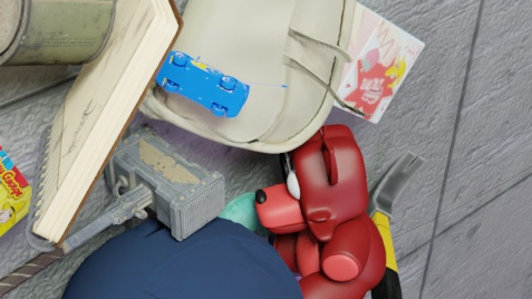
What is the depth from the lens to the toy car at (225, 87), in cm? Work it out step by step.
Opposite edges: (168, 52), (282, 88)
True size across the line of sight ≈ 9.5 cm
Size in the image = √((282 − 168)² + (88 − 52)²) = 120 px
Focal length ≈ 1020 px
Distance from the camera = focal length × true size ÷ size in the image = 1020 × 9.5 ÷ 120 = 80.8 cm
